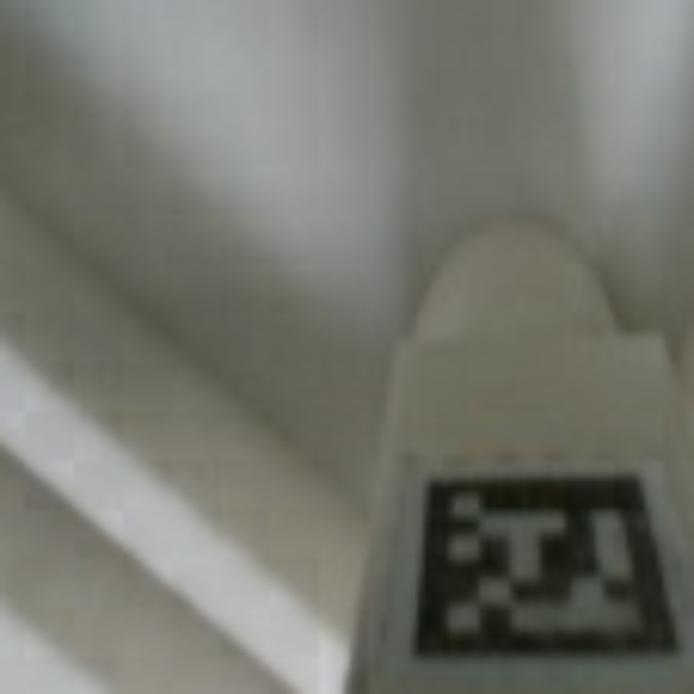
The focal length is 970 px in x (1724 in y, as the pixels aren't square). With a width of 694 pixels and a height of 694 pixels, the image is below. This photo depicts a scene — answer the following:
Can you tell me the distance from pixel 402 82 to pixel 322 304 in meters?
0.020

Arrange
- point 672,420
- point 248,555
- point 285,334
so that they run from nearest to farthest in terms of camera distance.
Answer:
point 672,420 < point 248,555 < point 285,334

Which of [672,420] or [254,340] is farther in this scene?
[254,340]

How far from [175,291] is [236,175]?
13mm

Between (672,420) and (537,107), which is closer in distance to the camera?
(672,420)

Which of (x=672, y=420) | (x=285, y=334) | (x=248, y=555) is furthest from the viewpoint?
(x=285, y=334)

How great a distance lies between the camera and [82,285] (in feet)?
0.440

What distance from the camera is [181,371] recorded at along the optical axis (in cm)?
13.5

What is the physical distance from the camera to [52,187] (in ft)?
0.448

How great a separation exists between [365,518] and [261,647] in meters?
0.026

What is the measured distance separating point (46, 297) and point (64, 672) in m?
0.026

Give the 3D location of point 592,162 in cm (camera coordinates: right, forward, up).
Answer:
(3.3, 13.0, 1.4)

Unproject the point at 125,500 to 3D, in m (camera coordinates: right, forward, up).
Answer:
(-0.025, 0.116, -0.010)

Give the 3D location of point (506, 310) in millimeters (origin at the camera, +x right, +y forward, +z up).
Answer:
(20, 120, 3)

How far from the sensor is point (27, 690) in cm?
12.5

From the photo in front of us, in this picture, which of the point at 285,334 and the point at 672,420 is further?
the point at 285,334

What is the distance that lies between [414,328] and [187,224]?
0.032 meters

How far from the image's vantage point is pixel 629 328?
133mm

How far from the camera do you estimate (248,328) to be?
0.137 meters

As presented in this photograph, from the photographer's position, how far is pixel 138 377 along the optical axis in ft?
0.419

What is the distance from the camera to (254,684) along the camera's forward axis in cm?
12.9

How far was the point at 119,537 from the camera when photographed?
11.7 cm
